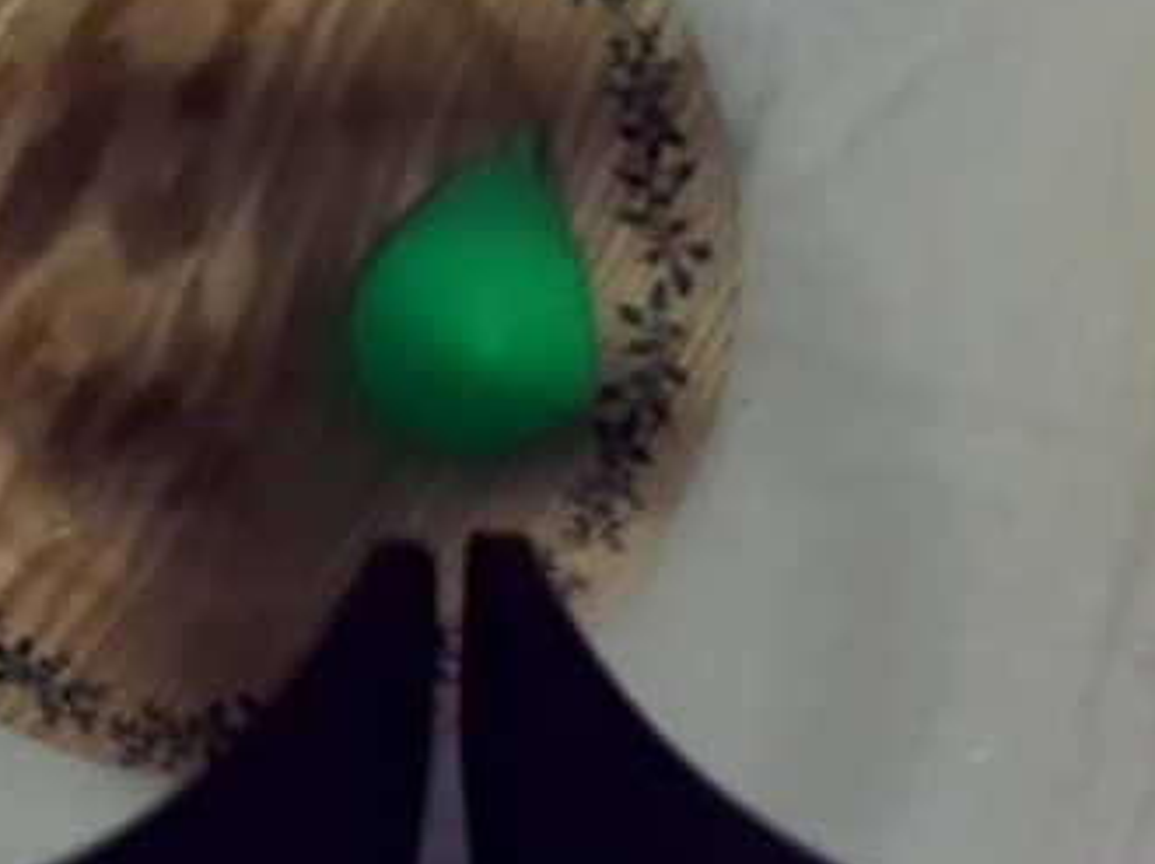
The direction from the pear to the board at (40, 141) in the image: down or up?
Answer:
up
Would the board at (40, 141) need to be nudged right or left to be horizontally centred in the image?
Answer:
right
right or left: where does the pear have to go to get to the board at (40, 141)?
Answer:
left
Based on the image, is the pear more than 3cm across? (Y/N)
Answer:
Y
